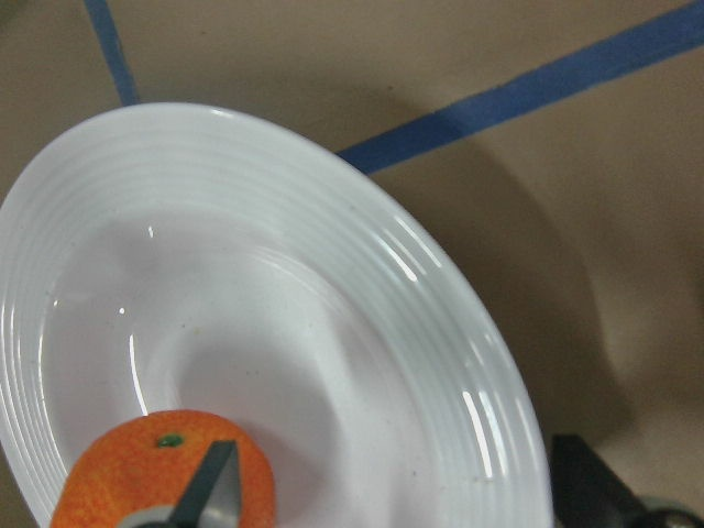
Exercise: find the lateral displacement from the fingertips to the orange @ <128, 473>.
Left by 3.1in
